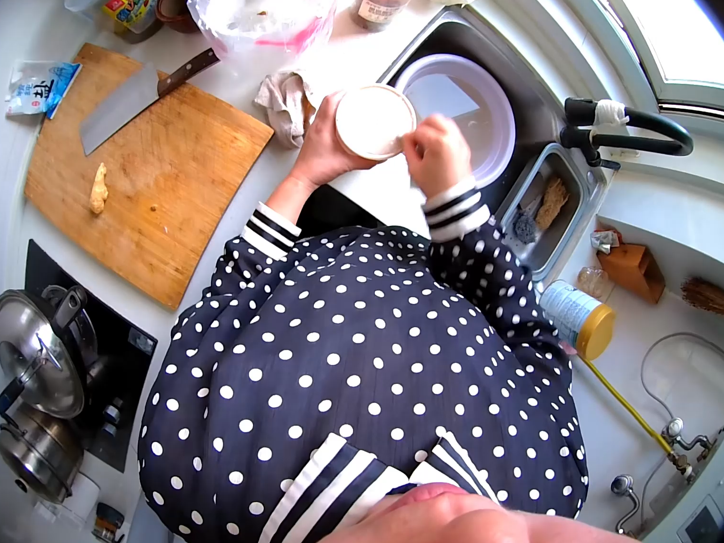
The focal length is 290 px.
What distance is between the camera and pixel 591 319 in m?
0.471

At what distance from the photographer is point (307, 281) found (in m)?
0.260

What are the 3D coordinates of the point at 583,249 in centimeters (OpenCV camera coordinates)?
(61.4, -6.7, 63.5)

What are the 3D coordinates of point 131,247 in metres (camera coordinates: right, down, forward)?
(-0.389, -0.046, 0.382)

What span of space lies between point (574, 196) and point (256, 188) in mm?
802

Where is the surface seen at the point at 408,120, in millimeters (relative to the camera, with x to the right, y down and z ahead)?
(59, -187, 326)

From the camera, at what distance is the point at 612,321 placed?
1.608 feet

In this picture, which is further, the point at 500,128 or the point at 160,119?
the point at 500,128

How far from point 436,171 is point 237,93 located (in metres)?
0.349

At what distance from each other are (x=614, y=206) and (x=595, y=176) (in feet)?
0.323

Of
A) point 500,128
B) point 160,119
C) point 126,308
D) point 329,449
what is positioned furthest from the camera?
point 500,128

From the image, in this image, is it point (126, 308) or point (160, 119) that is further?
point (126, 308)

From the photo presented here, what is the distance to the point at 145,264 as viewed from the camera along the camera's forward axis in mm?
398

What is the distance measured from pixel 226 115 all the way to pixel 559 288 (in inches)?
30.74

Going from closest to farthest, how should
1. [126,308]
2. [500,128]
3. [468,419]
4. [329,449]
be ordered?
[329,449]
[468,419]
[126,308]
[500,128]

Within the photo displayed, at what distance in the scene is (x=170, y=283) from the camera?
41.9cm

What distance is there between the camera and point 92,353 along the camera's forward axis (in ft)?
1.402

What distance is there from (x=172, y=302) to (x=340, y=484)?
452 millimetres

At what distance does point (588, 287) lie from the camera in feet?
1.956

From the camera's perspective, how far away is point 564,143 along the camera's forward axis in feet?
1.800

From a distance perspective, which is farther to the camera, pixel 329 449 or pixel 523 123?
pixel 523 123

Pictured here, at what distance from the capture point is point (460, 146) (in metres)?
0.276

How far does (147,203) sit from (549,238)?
93.5cm
